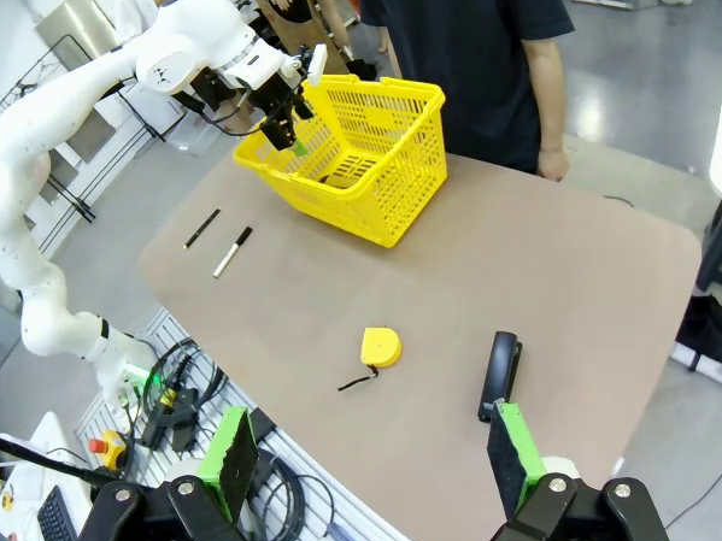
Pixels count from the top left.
If you measured from the camera, would pixel [286, 46] or pixel [95, 418] be closer? -> Pixel [95, 418]
Looking at this photo, what's the depth of the glossy floor located at [655, 99]? Roughly is fine. -> 1.9 m
Quick one: depth of pixel [35, 474]? Roughly is fine. -> 0.9 m
the depth at pixel [670, 280]? Roughly is fine. -> 0.5 m
Which lies at the greater depth: pixel [621, 82] or pixel [667, 317]? -> Pixel [621, 82]
From where this photo was taken, how far away is pixel [88, 164]? Roughly is fine. -> 3.6 m
How long would a straight line from pixel [667, 317] to the glossy floor located at [655, 99] be? Roughly is fine. -> 2.0 m
Now find how far pixel [35, 474] is from pixel [95, 418]. Roughly is fine. -> 0.3 m
